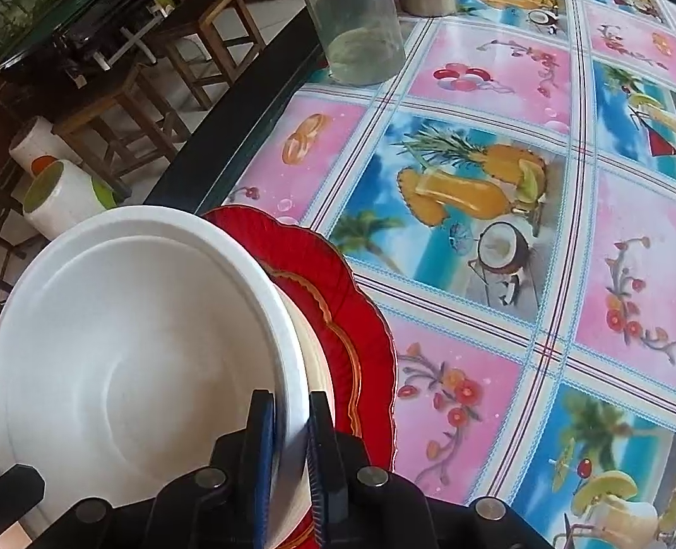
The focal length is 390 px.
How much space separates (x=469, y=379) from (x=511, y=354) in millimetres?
25

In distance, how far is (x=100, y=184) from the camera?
4.051ft

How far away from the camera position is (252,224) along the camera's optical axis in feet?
0.60

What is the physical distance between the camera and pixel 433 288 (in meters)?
0.20

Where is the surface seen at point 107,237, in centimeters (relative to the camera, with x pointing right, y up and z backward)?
(-9.0, 1.6, -13.3)

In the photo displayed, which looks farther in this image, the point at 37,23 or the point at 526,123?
the point at 37,23

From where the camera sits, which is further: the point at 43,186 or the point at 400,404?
the point at 43,186

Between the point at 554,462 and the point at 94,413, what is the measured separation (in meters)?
0.22

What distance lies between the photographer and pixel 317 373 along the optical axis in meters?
0.13

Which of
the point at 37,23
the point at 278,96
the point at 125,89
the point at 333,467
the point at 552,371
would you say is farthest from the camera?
the point at 37,23

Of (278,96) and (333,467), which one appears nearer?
(333,467)

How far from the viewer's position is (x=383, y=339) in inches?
5.75

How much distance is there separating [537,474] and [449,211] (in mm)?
150

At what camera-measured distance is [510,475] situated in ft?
0.50

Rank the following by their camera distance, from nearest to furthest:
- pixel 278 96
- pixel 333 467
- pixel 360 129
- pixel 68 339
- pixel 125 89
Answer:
pixel 333 467 → pixel 68 339 → pixel 360 129 → pixel 278 96 → pixel 125 89

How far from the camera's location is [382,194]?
0.23m

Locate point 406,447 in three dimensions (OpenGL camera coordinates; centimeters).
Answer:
(3.4, -8.0, -16.9)

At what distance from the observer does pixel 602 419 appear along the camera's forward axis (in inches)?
5.92

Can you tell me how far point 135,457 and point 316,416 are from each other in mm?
106

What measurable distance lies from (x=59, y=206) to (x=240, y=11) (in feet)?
3.53

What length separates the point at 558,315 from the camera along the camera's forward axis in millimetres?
179

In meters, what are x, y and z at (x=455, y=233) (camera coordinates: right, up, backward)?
(0.067, 0.024, -0.213)

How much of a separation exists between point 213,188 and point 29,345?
16.9 centimetres
